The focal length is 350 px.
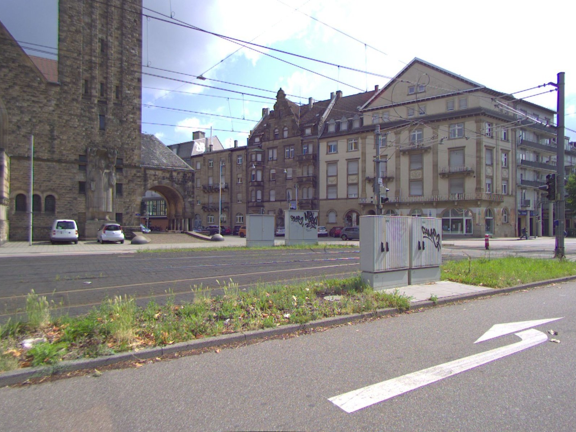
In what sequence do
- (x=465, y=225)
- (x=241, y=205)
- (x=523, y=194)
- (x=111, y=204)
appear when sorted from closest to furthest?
(x=111, y=204) < (x=465, y=225) < (x=523, y=194) < (x=241, y=205)

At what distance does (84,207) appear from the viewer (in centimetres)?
3096

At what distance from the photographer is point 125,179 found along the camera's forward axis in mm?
32940

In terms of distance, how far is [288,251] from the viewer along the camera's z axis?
16236 millimetres

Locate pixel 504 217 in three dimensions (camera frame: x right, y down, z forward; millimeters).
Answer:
(29781, 223, 50779)

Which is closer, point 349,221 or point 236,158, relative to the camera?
point 349,221

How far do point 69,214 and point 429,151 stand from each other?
4434 centimetres

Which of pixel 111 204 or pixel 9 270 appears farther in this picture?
pixel 111 204

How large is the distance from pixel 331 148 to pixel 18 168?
42.4 metres

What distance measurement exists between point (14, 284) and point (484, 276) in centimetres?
1007

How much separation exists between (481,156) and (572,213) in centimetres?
4111

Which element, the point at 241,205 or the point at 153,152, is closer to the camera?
the point at 153,152

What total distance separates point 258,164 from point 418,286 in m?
58.9

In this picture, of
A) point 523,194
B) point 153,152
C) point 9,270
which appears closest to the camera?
point 9,270

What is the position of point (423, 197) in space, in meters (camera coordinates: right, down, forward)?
(18.64, -2.53, 50.27)

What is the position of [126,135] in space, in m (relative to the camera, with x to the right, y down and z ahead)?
(-15.44, -7.35, 33.04)

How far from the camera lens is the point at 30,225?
93.9ft

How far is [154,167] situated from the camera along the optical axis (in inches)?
1358

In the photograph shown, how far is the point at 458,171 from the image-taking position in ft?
158

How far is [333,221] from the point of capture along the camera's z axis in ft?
188

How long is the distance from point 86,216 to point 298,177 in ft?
116

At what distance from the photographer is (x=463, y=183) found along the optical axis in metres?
47.9

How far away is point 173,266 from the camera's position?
1012cm
